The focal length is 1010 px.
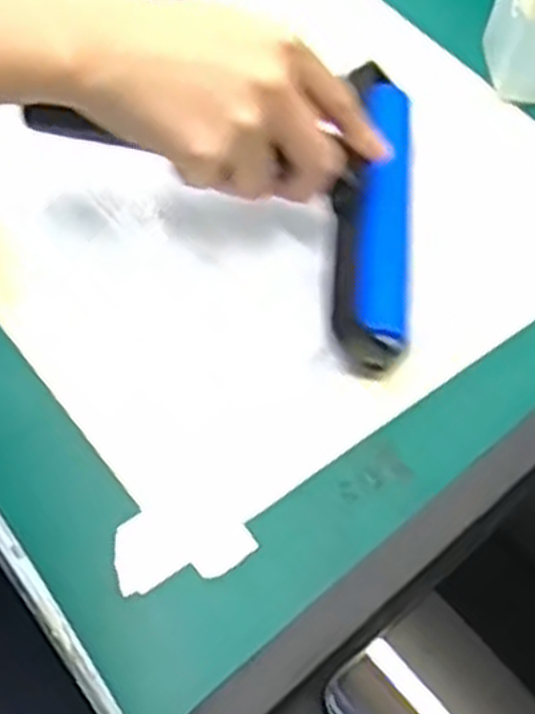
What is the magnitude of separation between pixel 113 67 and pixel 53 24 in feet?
0.087

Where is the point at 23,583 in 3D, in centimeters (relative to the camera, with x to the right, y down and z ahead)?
(-8.9, 8.2, 36.8)

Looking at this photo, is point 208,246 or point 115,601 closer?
point 115,601

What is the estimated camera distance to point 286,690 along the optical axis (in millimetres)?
318

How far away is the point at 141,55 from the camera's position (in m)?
0.371

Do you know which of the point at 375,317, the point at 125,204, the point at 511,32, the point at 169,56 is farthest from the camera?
the point at 511,32

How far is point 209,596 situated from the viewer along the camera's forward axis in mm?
369

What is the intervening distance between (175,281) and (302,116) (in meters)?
0.114

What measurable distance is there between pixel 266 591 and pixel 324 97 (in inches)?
7.66

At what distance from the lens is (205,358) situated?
18.85 inches

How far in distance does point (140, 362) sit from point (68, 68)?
16.2 centimetres

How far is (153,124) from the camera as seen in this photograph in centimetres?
37.8

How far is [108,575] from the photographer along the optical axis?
36.6 cm

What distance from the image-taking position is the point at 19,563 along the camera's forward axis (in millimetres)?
371

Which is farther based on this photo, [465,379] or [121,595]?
[465,379]

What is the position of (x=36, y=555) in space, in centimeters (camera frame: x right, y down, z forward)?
(-8.6, 7.3, 37.4)

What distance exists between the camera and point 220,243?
1.537ft

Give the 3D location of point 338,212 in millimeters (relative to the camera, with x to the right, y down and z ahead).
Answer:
(31, -64, 441)

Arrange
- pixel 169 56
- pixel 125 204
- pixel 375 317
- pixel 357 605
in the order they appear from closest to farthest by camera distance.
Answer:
pixel 357 605 → pixel 169 56 → pixel 375 317 → pixel 125 204

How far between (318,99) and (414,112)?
111 millimetres

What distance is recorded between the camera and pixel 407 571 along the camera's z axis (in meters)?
0.344

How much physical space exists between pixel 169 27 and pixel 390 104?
150 millimetres

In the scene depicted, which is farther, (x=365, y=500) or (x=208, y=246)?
(x=208, y=246)
